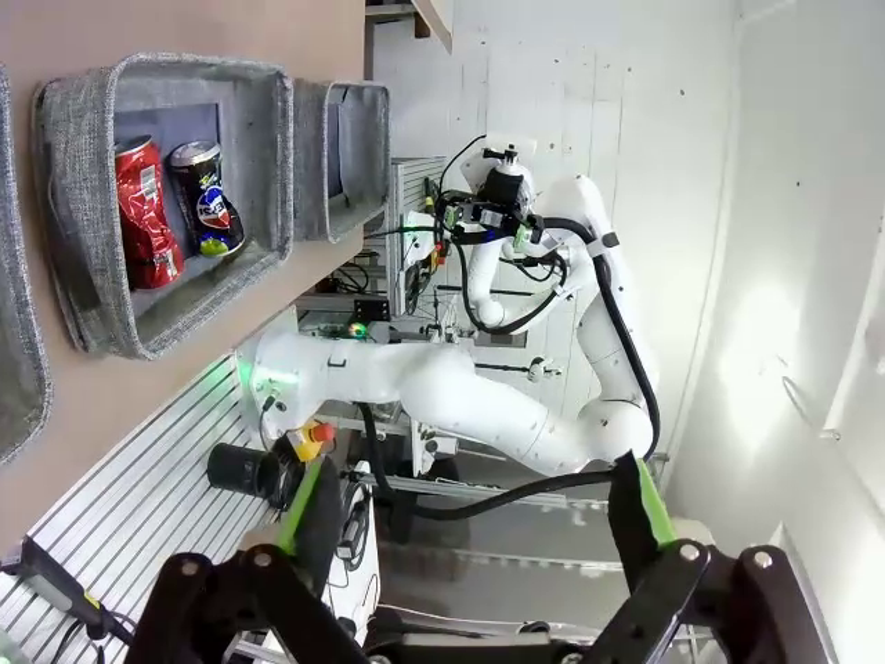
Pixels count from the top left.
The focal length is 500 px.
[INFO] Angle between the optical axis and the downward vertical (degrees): 82
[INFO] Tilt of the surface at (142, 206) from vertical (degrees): 76
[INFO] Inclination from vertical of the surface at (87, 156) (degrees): 12
